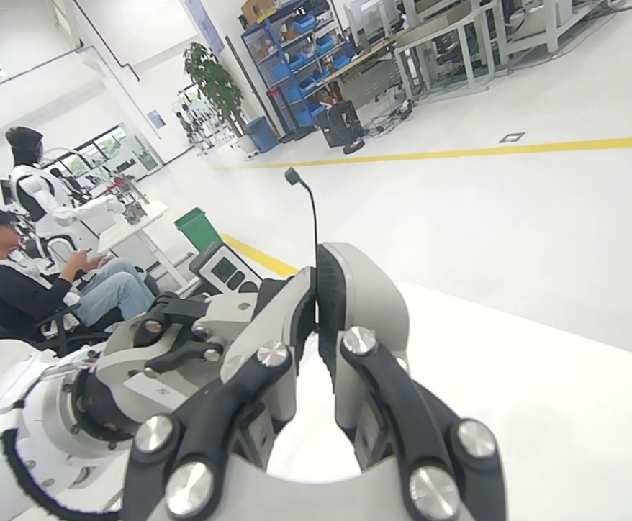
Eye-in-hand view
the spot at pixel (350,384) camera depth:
8.7 cm
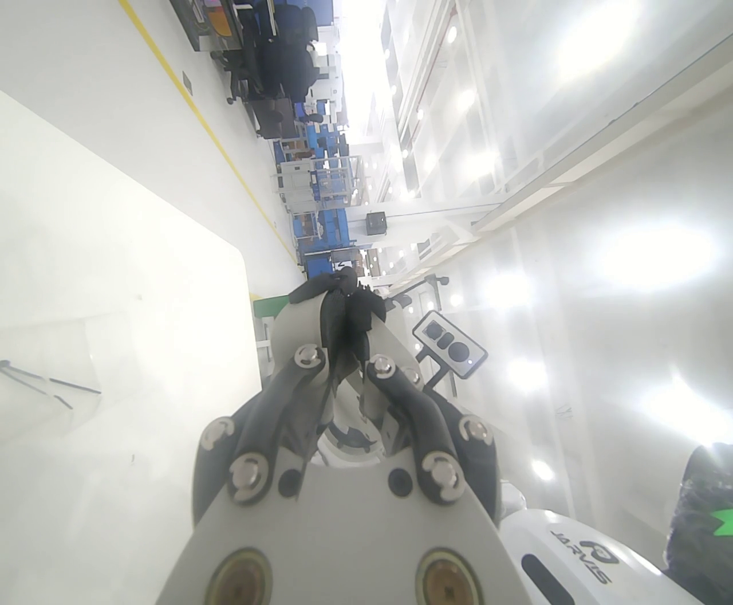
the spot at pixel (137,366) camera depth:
34.5 cm
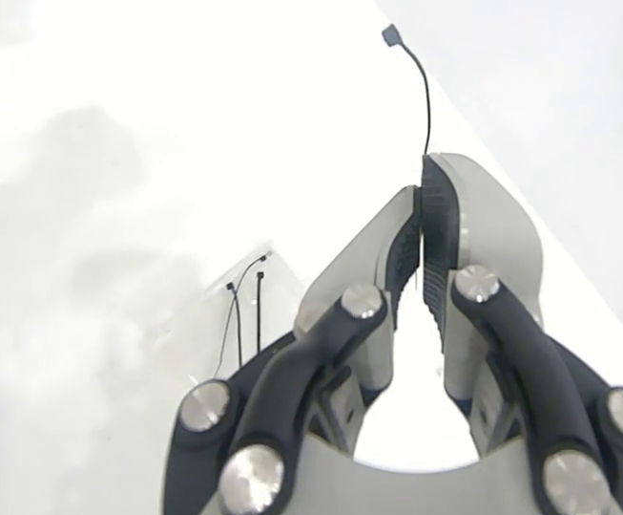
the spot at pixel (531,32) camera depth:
119.7 cm
